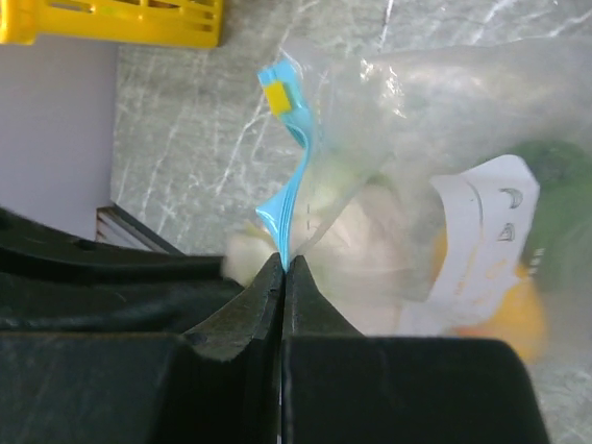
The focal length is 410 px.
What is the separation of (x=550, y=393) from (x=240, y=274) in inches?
10.99

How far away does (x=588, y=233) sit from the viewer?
282mm

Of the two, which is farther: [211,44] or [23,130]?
[23,130]

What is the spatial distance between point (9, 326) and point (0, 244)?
42 millimetres

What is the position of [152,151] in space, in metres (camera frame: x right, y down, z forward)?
(-0.231, -0.114, 0.660)

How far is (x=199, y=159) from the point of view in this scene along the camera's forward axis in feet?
1.899

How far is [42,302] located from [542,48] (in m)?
0.345

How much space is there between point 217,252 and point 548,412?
418mm

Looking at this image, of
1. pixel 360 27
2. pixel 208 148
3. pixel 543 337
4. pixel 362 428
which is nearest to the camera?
pixel 362 428

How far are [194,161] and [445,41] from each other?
0.376 metres

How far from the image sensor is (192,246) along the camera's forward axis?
61.9 centimetres

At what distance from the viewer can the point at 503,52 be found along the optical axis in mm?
307

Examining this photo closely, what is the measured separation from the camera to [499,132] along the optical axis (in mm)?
314

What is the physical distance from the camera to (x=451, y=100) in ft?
1.103

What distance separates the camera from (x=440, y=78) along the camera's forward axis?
1.116 ft

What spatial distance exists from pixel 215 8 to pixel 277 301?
49.2 centimetres

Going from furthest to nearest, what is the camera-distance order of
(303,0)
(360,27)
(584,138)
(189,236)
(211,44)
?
(189,236) → (211,44) → (303,0) → (360,27) → (584,138)

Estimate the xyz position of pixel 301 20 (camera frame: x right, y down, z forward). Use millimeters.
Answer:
(6, -216, 431)

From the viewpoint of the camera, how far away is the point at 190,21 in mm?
471

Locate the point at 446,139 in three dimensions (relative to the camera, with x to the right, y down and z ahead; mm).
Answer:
(129, -71, 345)

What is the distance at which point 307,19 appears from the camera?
1.396ft

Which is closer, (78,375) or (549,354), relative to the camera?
(78,375)

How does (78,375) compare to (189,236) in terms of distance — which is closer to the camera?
(78,375)
